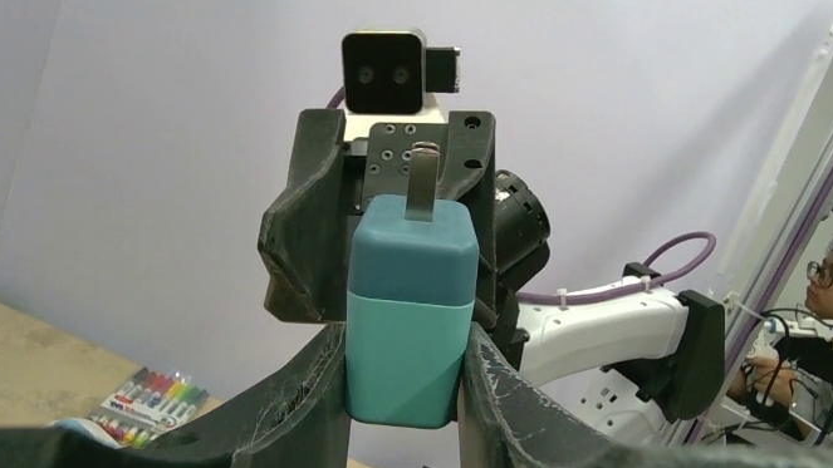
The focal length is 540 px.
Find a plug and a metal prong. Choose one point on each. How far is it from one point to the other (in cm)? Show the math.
Plug: at (411, 315), depth ≈ 11.3 cm
Metal prong: at (422, 183), depth ≈ 11.9 cm
Offset in the image plane ≈ 2.8 cm
Depth offset = 11.9 - 11.3 = 0.6 cm
Straight-line distance = sqrt(offset in the image plane^2 + depth offset^2) = sqrt(2.8^2 + 0.6^2) = 2.9 cm
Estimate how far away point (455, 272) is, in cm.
11.1
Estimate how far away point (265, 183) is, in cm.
75.7
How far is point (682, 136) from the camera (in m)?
0.788
